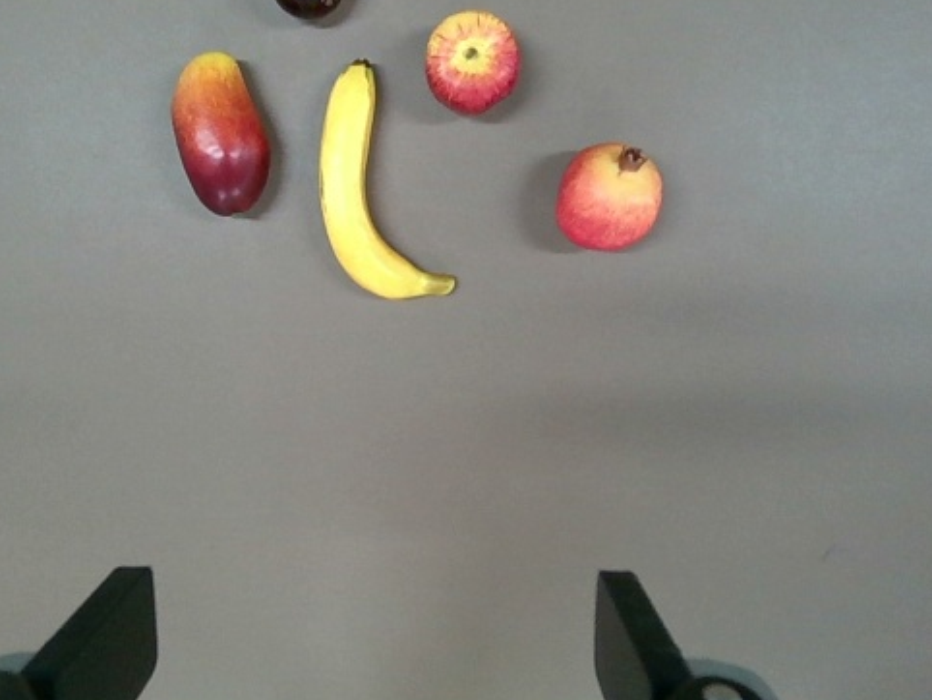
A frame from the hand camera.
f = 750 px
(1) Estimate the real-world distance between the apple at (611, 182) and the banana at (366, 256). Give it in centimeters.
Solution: 19.1 centimeters
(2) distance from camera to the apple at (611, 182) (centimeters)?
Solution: 52.9 centimeters
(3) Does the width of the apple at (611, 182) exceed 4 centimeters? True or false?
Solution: true
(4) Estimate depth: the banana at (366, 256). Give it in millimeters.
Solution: 583 millimeters
